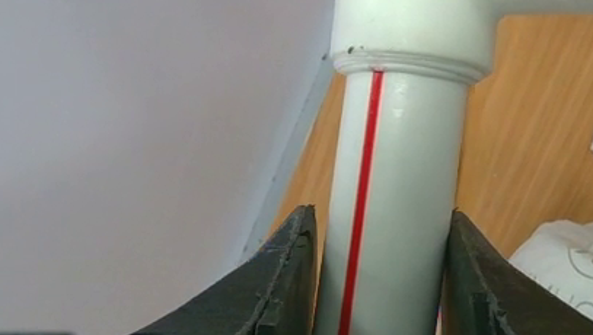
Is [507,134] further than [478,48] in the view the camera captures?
Yes

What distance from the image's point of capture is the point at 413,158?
0.397ft

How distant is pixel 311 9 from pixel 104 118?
223mm

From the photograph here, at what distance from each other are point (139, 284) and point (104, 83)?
0.698 feet

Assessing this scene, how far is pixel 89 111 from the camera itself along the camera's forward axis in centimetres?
51.7

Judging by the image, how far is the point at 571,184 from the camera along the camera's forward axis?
464 mm

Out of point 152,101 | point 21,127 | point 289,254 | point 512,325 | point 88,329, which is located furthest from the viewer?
point 88,329

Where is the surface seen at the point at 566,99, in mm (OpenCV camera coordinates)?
(212, -53, 472)

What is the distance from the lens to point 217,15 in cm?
55.3

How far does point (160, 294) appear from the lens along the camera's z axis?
657 mm

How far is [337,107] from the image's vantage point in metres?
0.623

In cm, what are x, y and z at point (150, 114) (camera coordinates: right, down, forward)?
(-12.1, -4.5, 55.4)

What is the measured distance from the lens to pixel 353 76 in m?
0.127

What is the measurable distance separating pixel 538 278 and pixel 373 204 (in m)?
0.285

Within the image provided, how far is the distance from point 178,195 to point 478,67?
515 mm

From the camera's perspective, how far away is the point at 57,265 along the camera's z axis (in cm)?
56.1

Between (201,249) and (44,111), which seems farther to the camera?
(201,249)

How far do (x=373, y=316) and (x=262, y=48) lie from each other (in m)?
0.503

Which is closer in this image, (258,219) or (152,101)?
(152,101)

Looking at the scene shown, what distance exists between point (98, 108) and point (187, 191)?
13.1 centimetres

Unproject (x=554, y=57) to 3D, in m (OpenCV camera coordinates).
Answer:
(0.207, -0.089, 0.480)

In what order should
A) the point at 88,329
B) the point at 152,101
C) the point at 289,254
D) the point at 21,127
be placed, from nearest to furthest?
the point at 289,254
the point at 21,127
the point at 152,101
the point at 88,329

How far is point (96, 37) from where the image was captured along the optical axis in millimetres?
493
